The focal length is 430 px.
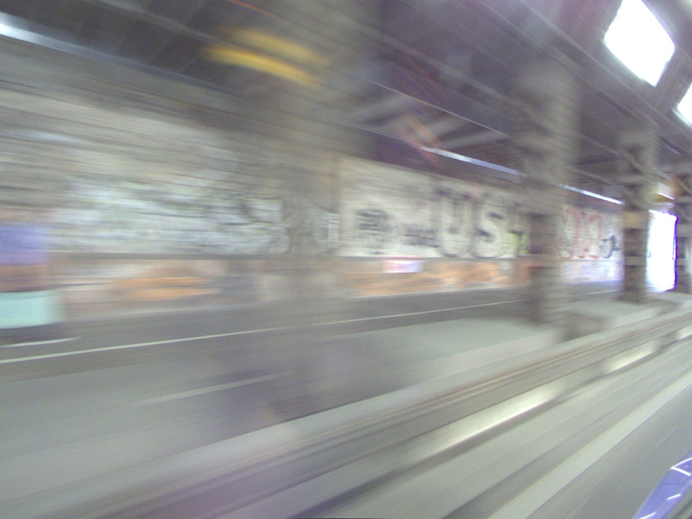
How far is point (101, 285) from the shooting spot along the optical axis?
7.26 meters

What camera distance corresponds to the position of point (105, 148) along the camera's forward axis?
24.1 feet

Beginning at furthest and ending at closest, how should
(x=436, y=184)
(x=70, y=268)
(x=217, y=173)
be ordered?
(x=436, y=184)
(x=217, y=173)
(x=70, y=268)

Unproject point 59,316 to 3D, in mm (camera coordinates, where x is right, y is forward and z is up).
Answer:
(-4617, 6869, -886)

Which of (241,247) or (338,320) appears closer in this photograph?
(338,320)

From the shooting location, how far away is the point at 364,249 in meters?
11.5

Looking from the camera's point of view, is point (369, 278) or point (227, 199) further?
point (369, 278)

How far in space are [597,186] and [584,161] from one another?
6.45 m

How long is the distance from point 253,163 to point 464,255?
824 cm

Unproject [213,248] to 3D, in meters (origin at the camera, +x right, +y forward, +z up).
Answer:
(-2.69, 8.72, 0.22)

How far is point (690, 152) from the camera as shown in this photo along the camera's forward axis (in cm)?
928

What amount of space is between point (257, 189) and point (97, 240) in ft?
10.8

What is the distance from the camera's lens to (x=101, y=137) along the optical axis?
7.31 m

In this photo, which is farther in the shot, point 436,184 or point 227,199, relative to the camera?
point 436,184

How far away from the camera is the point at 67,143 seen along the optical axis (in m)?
6.94

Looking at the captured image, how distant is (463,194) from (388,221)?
372 centimetres

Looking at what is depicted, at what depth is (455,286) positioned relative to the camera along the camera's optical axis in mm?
13973

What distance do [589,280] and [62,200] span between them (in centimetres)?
2094

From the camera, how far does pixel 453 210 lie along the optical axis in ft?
46.1

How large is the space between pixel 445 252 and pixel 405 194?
254cm

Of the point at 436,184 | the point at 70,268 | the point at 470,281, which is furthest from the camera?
the point at 470,281

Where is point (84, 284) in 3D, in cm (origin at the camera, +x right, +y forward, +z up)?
(-434, 709, -40)

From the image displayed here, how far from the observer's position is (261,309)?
8516 mm
